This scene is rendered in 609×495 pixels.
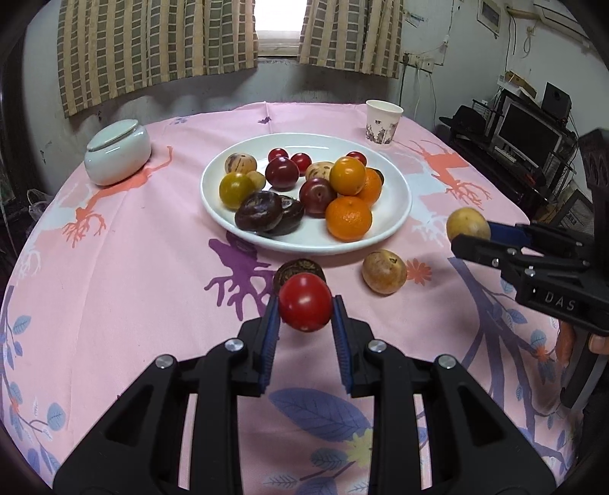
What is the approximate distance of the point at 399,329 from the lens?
0.177 m

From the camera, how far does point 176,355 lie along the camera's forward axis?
0.477ft

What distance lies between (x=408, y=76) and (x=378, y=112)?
0.926 metres

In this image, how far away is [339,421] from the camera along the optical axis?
0.126m

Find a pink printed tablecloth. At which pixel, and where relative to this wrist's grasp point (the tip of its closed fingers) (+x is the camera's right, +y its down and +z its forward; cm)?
(152,267), offset (-15.0, -1.0, 6.5)

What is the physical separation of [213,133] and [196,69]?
1.533 ft

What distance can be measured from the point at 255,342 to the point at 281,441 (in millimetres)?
101

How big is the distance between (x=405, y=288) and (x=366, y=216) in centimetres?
8.0

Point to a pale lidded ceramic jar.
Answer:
(117, 152)

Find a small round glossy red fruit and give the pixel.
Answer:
[305, 303]

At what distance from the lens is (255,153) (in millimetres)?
329

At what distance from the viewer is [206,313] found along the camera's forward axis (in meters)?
0.174

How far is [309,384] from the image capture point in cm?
14.5

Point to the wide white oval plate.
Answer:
(396,213)

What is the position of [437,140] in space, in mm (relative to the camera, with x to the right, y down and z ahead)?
(329, -250, 471)

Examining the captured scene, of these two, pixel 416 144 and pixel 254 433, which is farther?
pixel 416 144

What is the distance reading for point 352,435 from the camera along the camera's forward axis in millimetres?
118

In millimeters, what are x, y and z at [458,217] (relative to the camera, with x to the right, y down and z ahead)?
(115, -18, 148)

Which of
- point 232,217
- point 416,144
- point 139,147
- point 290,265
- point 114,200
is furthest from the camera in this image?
point 416,144

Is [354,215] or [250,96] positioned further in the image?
[250,96]

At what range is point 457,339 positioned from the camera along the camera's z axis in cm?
16.8
